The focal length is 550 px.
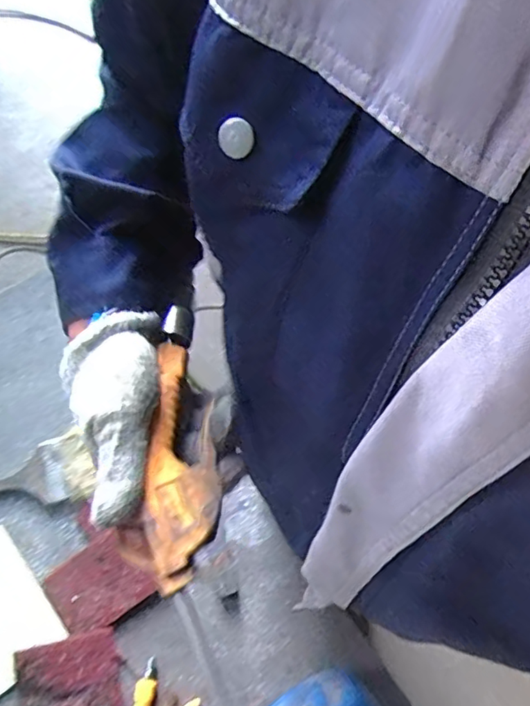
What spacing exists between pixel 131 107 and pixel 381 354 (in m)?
0.244

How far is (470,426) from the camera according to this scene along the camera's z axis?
14.7cm

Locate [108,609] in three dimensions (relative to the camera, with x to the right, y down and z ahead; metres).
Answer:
(-0.214, 0.353, 0.771)

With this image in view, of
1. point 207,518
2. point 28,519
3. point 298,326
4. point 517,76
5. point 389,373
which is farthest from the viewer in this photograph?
point 28,519

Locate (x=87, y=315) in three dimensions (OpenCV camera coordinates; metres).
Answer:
(-0.102, -0.022, 0.321)

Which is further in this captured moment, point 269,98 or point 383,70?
point 269,98

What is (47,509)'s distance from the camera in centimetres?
82.7

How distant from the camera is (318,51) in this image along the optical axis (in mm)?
172

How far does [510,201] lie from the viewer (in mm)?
149

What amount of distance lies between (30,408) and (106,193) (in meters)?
0.638

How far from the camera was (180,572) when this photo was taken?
28.5cm

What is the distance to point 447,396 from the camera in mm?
154

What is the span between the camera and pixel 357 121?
166 millimetres

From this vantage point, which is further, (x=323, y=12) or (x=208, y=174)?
(x=208, y=174)

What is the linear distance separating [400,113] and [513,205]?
4.2cm

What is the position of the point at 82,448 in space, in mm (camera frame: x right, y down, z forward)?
(-274, 144, 842)

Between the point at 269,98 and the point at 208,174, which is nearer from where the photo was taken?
the point at 269,98

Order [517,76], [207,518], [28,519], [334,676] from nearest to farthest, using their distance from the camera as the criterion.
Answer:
1. [517,76]
2. [207,518]
3. [334,676]
4. [28,519]

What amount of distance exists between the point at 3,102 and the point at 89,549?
1784 mm

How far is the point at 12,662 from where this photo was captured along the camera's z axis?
73.6 cm

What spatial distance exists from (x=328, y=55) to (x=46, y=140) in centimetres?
196.2

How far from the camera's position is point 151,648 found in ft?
2.508

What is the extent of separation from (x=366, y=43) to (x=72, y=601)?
0.817 m
